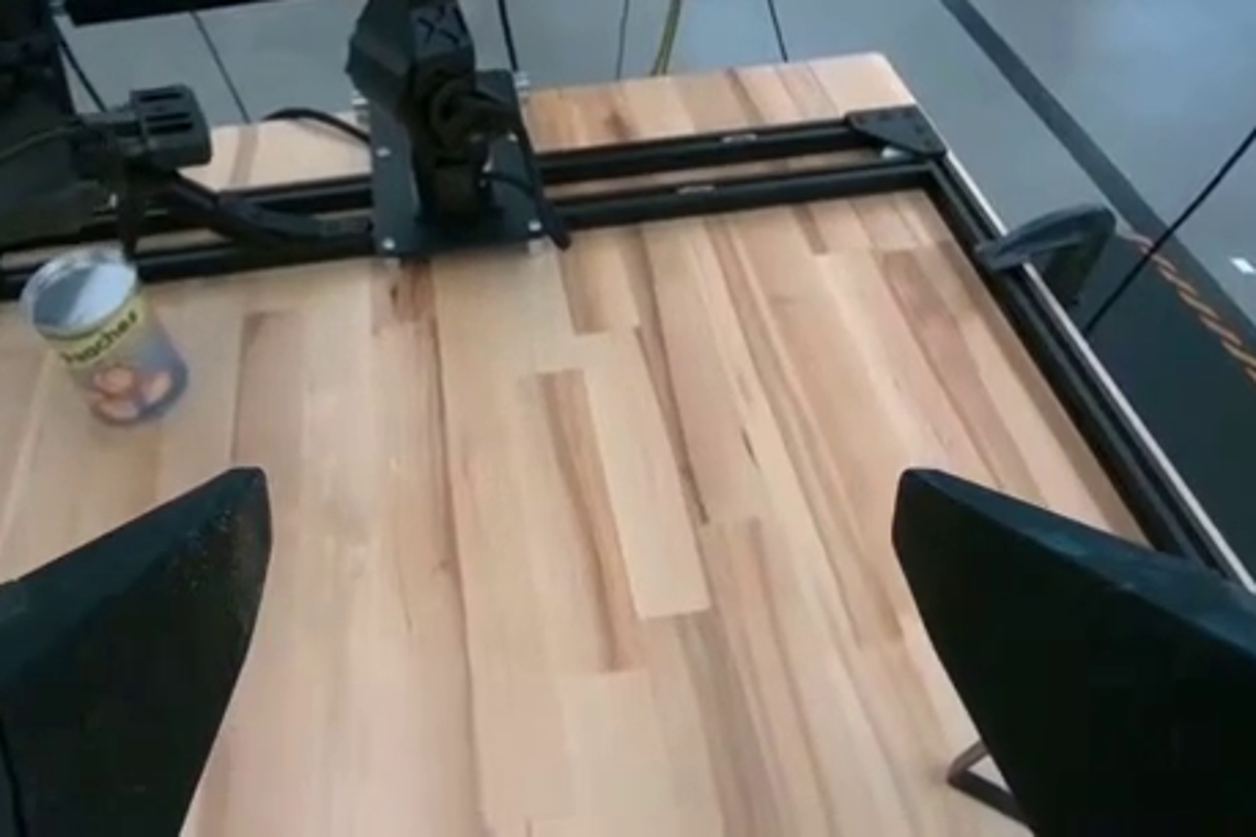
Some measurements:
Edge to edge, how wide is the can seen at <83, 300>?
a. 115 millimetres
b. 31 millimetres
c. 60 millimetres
c.
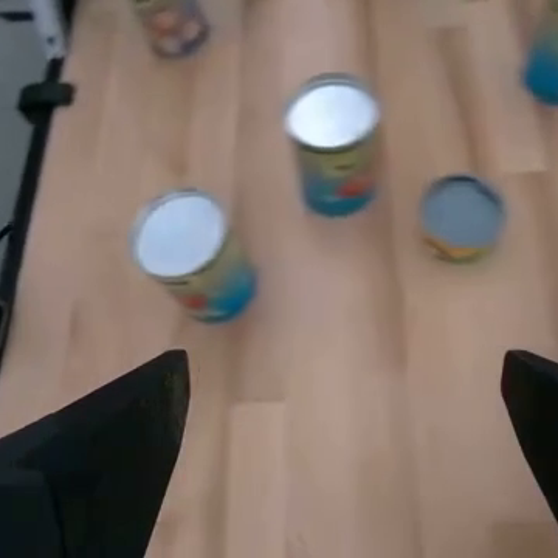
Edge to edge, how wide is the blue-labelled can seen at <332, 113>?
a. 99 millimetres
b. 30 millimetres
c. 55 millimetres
c.
